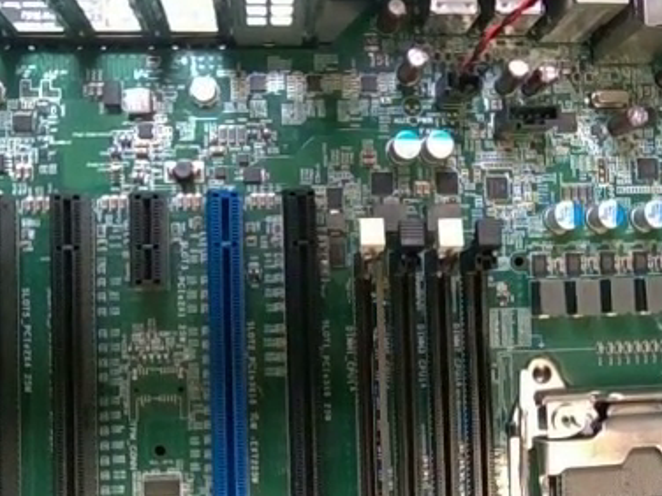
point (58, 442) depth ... 17.9 cm.
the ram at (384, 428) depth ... 19.0 cm.
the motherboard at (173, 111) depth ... 19.6 cm.
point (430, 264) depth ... 19.2 cm.
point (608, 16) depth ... 18.8 cm.
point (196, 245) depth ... 19.2 cm.
